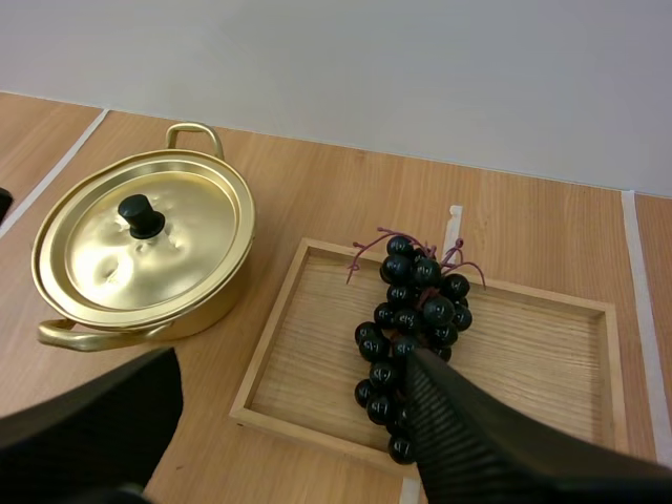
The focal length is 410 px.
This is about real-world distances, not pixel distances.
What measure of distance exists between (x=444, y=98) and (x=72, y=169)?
0.415 meters

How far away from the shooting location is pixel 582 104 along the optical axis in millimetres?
345

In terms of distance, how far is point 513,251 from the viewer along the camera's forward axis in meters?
0.374

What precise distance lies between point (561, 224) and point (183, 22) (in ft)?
1.347

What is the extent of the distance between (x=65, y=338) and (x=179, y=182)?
0.153m

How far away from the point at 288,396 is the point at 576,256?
282 millimetres

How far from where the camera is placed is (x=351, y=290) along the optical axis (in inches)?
13.79

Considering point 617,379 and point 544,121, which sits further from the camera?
point 544,121

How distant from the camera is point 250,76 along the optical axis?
41.7cm

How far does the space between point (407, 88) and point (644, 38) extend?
179mm

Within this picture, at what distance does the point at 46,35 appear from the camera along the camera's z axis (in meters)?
0.447

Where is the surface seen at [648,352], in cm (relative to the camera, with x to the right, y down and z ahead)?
(24.4, 7.6, 31.7)

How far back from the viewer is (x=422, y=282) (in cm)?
29.3

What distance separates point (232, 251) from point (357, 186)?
175 millimetres

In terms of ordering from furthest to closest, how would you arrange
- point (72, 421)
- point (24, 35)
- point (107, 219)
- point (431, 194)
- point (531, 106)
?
point (24, 35) > point (431, 194) > point (531, 106) > point (107, 219) > point (72, 421)

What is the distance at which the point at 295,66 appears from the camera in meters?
0.392

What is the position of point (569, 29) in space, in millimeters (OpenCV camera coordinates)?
(172, -169, 300)

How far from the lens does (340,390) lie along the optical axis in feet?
1.000

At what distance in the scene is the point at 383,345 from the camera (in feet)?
0.918

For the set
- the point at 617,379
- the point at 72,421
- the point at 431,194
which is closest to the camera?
the point at 72,421

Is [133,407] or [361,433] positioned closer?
[133,407]

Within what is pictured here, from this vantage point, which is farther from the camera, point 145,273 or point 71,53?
point 71,53

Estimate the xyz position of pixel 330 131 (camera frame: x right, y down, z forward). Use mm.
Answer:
(-9, -137, 449)
